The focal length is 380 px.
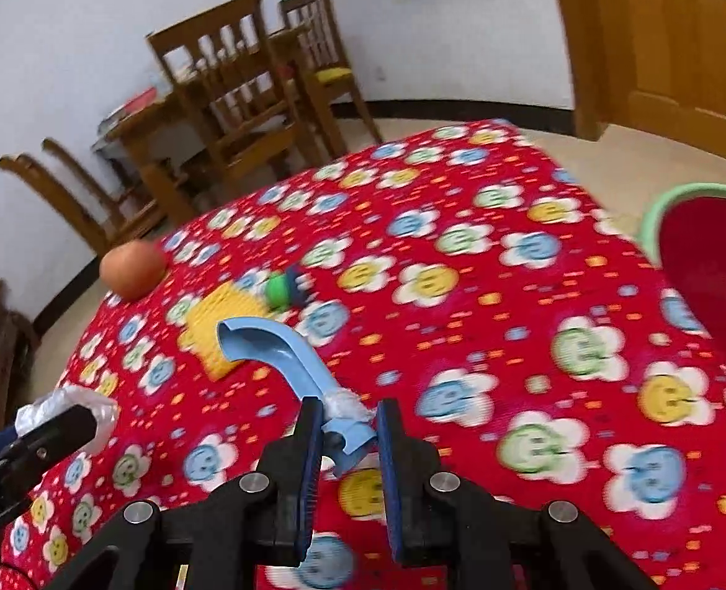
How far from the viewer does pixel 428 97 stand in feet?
6.07

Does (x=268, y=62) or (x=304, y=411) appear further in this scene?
(x=268, y=62)

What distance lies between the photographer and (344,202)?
0.36m

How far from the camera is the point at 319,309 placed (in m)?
0.26

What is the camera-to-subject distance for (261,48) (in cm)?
106.5

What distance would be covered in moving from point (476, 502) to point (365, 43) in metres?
2.29

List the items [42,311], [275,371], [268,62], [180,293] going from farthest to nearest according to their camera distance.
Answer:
[42,311]
[268,62]
[180,293]
[275,371]

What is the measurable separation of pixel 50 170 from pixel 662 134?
3.12 metres

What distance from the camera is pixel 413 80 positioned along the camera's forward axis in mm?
1832

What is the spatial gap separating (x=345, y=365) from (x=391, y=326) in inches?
1.41

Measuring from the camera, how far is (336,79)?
1.50 metres

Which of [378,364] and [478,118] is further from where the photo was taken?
[478,118]

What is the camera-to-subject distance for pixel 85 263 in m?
2.07

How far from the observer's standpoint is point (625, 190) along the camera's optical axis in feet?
3.50

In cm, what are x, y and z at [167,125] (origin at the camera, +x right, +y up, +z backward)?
(-61.9, 55.0, -102.6)

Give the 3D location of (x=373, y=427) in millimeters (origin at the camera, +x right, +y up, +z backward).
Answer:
(3, -39, -110)

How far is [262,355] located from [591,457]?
146mm

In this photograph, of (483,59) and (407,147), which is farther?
(483,59)

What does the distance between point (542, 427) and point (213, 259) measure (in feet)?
1.11

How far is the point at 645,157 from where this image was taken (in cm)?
115.3

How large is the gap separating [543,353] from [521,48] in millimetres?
1654

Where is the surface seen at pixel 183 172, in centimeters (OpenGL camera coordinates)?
(-72.4, 50.4, -138.8)

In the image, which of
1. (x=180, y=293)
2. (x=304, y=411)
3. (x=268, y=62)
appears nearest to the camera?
(x=304, y=411)
